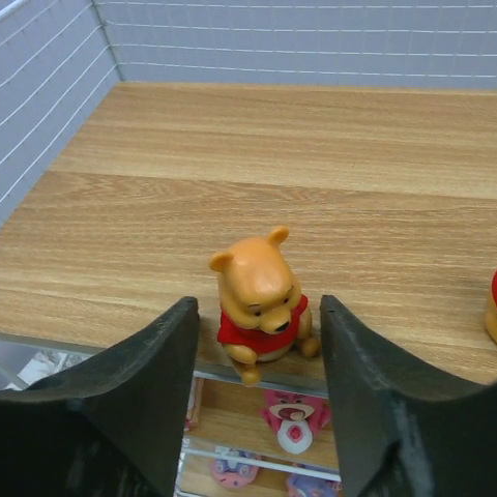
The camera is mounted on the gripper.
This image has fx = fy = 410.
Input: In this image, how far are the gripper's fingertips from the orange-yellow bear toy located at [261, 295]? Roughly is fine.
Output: I estimate 4 centimeters.
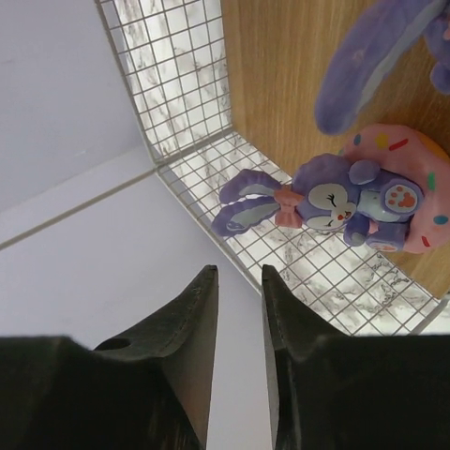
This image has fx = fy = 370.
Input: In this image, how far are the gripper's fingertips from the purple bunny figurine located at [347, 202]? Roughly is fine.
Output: I estimate 5 centimeters.
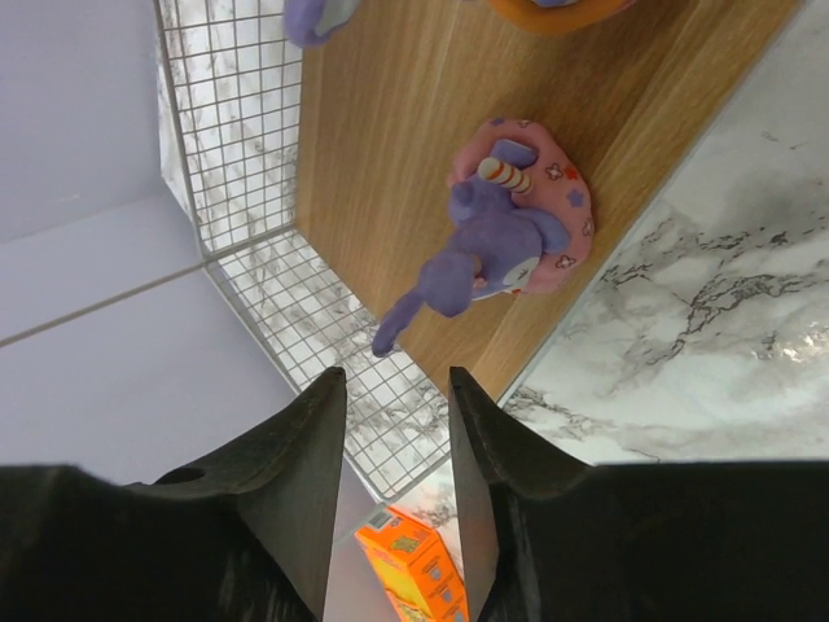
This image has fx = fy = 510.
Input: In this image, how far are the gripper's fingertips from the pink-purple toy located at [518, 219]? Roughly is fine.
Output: I estimate 6 centimeters.
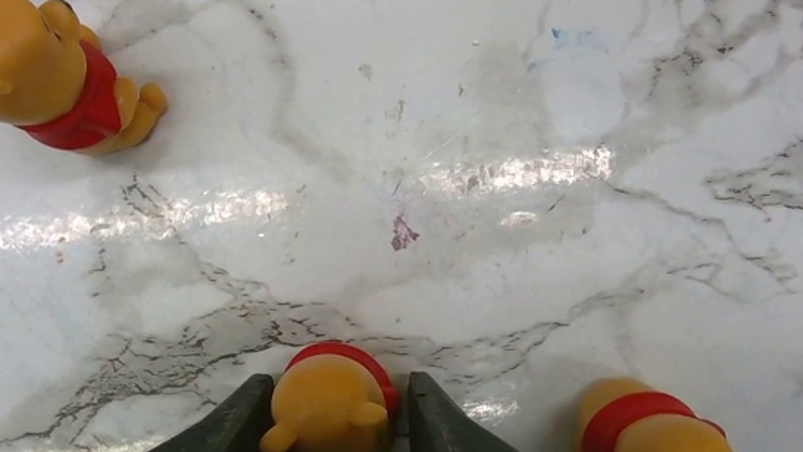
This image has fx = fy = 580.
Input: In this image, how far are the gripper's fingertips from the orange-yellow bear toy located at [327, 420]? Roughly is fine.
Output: I estimate 4 centimeters.
